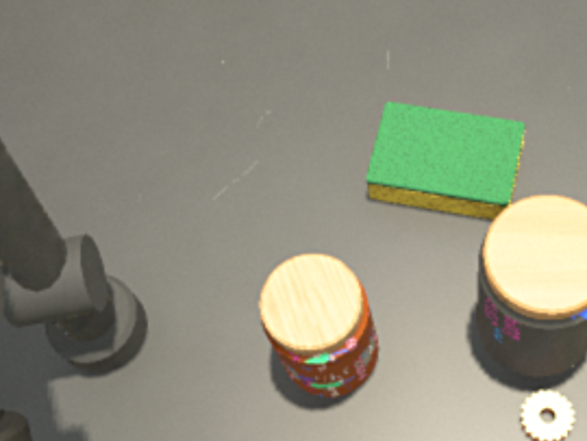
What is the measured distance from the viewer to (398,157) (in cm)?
73.4

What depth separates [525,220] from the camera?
23.30 inches

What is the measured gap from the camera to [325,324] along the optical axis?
0.606m

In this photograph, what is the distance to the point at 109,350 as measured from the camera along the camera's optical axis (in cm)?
70.4

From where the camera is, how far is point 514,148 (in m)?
0.722

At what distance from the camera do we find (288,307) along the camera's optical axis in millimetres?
615

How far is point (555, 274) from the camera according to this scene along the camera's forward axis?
574mm

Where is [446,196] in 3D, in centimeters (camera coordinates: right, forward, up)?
(11.2, 71.9, 1.7)

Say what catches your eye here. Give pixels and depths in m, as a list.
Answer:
- sponge (444,159): 0.727 m

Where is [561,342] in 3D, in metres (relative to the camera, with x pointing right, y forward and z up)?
(0.167, 0.607, -0.076)

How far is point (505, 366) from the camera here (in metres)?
0.677
